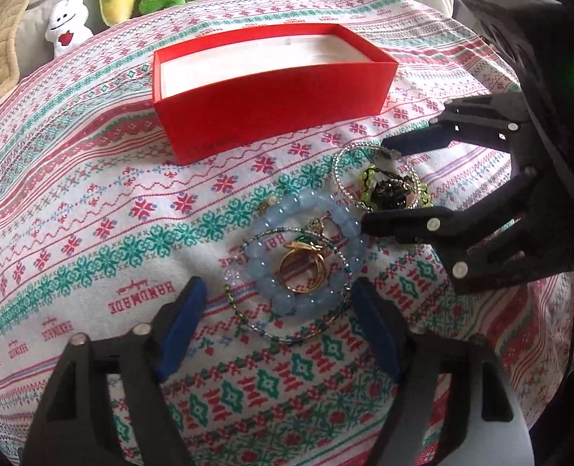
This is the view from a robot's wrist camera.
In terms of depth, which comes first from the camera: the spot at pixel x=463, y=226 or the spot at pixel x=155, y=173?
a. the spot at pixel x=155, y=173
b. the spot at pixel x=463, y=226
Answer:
b. the spot at pixel x=463, y=226
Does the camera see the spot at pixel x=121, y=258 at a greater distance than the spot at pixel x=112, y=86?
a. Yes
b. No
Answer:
b. No
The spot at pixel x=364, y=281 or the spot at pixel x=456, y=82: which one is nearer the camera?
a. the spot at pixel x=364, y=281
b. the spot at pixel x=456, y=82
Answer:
a. the spot at pixel x=364, y=281
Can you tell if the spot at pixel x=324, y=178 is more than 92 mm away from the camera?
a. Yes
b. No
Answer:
a. Yes
